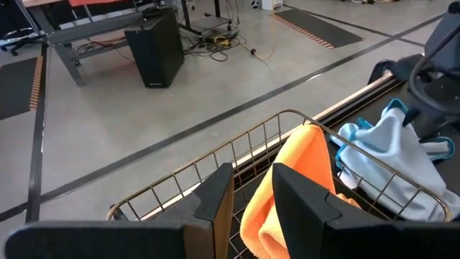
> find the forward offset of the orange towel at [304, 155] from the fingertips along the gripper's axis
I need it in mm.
176 mm
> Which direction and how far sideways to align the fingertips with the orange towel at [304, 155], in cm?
8.3 cm to the right
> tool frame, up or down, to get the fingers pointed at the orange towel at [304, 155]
down
